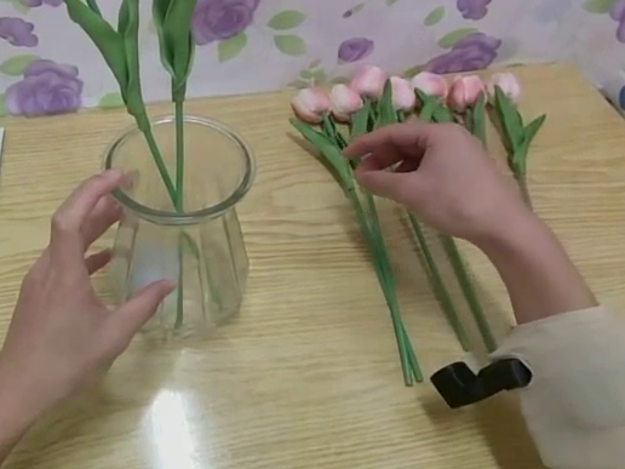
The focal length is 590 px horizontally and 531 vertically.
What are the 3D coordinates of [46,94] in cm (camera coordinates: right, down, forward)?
(-26.8, -15.9, 56.1)

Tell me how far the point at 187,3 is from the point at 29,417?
0.28 meters

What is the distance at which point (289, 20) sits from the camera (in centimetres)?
58.9

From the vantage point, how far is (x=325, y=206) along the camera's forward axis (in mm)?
575

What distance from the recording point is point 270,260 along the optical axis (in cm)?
53.2

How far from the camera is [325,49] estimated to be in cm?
63.3

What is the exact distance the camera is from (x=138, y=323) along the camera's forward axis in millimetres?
360

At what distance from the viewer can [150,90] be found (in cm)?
64.1

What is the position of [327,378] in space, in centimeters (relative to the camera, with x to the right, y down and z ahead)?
(0.9, 12.1, 47.9)

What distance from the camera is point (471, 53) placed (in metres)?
0.71

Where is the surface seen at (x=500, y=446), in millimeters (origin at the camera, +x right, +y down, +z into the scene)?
(127, 164, 477)

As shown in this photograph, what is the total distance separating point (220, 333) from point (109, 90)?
310mm

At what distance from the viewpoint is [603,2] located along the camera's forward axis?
69.8 cm

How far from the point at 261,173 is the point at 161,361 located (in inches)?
8.93

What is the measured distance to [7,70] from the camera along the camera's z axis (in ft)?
1.72
